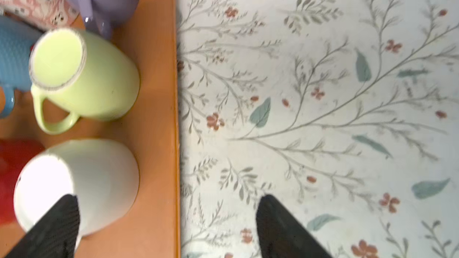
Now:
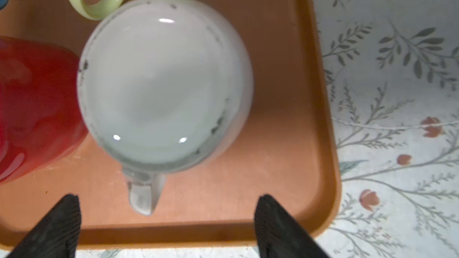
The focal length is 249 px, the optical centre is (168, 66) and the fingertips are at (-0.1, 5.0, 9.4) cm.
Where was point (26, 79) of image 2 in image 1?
[4, 169]
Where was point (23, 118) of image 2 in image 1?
out of view
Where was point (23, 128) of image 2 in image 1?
out of view
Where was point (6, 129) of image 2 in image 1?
out of view
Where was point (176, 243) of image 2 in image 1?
out of view
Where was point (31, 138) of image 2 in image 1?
out of view
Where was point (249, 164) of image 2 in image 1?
[134, 244]
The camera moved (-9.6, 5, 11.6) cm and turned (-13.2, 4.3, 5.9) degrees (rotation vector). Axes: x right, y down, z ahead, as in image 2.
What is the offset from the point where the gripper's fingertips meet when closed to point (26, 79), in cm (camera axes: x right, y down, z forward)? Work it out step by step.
Match in image 1: (4, 169)
Lens distortion: small, but non-square pixels can throw off triangulation
Estimated depth ≈ 13.5 cm
Right of the camera = (x - centre x) · depth / focal length = (26 - 168) · 13.5 / 249 = -7.7 cm
Down from the camera = (y - centre y) · depth / focal length = (79 - 66) · 13.5 / 249 = 0.7 cm
From the fingertips = (right, down, depth) - fingertips = (-7.7, 0.7, 13.5) - (-0.1, 5.0, 9.4) = (-7.6, -4.3, 4.1) cm
Would the fingertips close on that exact spot? no
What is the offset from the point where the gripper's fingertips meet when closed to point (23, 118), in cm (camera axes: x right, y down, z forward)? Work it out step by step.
Match in image 1: out of view, so can't triangulate
Estimated depth ≈ 12.6 cm
Right of the camera = (x - centre x) · depth / focal length = (23 - 168) · 12.6 / 249 = -7.3 cm
Down from the camera = (y - centre y) · depth / focal length = (118 - 66) · 12.6 / 249 = 2.6 cm
From the fingertips = (right, down, depth) - fingertips = (-7.3, 2.6, 12.6) - (-0.1, 5.0, 9.4) = (-7.2, -2.4, 3.2) cm
Would the fingertips close on that exact spot? no
